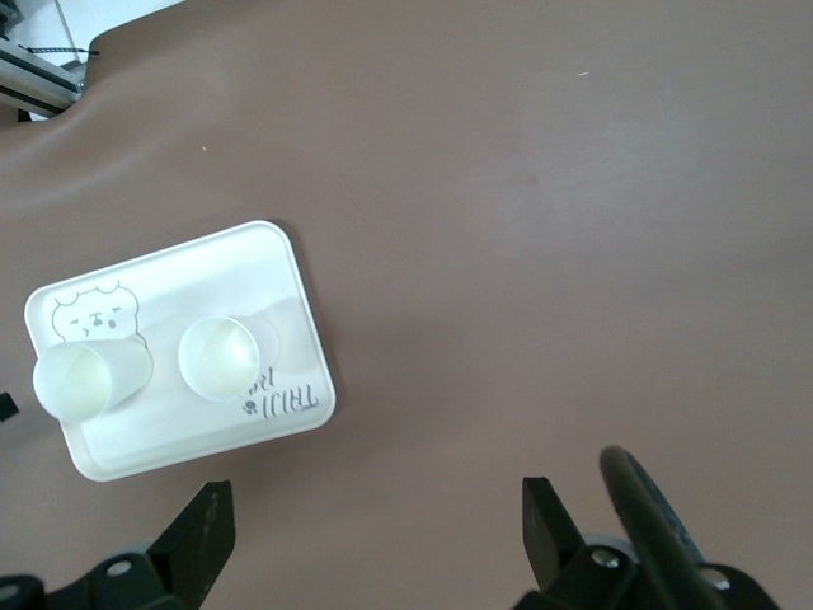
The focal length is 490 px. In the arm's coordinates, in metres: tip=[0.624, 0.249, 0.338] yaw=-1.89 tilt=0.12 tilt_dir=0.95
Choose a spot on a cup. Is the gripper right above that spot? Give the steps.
Cup: pixel (83, 378)
Going straight down, the gripper lands at: (434, 338)
Offset right in the image ≈ -0.322 m
Offset up in the image ≈ -0.025 m
Image right, in the arm's axes = (cos(yaw), sin(yaw)) = (cos(-1.89), sin(-1.89)) = (-0.314, -0.949)
Image up, in the arm's axes = (-sin(yaw), cos(yaw)) = (0.949, -0.314)
Move = offset right × image right + offset up × image up = -0.322 × (-0.314, -0.949) + (-0.025) × (0.949, -0.314) = (0.077, 0.313) m
New position = tip + move = (0.624, 0.249) + (0.077, 0.313) = (0.701, 0.562) m
Distance to move = √(0.077² + 0.313²) = 0.322 m
Lined up (within 0.02 m)? 0.322 ≥ 0.02, so no
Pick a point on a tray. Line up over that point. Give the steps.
Tray: pixel (233, 272)
Going straight down, the gripper lands at: (434, 338)
Offset right in the image ≈ -0.207 m
Offset up in the image ≈ 0.069 m
Image right, in the arm's axes = (cos(yaw), sin(yaw)) = (cos(-1.89), sin(-1.89)) = (-0.314, -0.949)
Image up, in the arm's axes = (-sin(yaw), cos(yaw)) = (0.949, -0.314)
Move = offset right × image right + offset up × image up = -0.207 × (-0.314, -0.949) + 0.069 × (0.949, -0.314) = (0.130, 0.175) m
New position = tip + move = (0.624, 0.249) + (0.130, 0.175) = (0.754, 0.424) m
Distance to move = √(0.130² + 0.175²) = 0.218 m
Lined up to begin with (within 0.02 m)? 0.218 ≥ 0.02, so no
